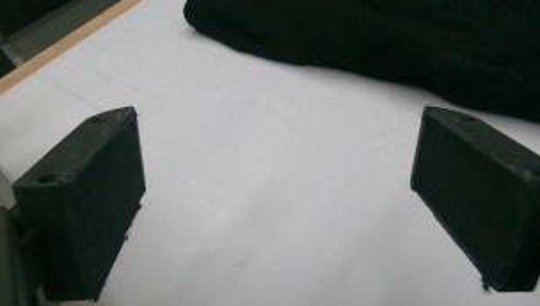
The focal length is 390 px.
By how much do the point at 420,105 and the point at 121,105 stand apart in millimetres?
206

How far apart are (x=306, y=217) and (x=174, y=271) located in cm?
6.5

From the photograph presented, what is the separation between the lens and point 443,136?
0.097 metres

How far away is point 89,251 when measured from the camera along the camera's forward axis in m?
0.076

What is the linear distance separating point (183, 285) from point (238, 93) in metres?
0.133

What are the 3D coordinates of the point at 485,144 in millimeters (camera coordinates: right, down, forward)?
(48, -2, 86)

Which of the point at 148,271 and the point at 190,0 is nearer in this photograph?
the point at 148,271

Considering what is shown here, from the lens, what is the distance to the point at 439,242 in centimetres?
15.2

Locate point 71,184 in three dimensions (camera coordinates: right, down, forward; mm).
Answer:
(-37, 6, 70)

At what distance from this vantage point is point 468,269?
0.468 ft

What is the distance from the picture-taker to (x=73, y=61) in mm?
365

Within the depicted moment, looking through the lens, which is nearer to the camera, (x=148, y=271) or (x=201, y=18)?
(x=148, y=271)

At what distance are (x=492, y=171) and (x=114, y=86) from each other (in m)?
0.290

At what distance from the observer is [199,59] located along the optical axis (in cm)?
30.2

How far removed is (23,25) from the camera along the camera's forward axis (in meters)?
1.405

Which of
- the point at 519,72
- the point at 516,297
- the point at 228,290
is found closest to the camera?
the point at 516,297

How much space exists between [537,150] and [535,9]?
0.115m

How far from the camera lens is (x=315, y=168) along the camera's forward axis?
0.195 metres

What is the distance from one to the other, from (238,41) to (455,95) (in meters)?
0.163

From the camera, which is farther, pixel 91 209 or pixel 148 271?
pixel 148 271

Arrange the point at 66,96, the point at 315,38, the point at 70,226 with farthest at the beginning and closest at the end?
the point at 66,96, the point at 315,38, the point at 70,226

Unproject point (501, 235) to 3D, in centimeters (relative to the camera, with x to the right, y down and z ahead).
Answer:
(4.8, 1.7, 8.0)

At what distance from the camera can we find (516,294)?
133mm
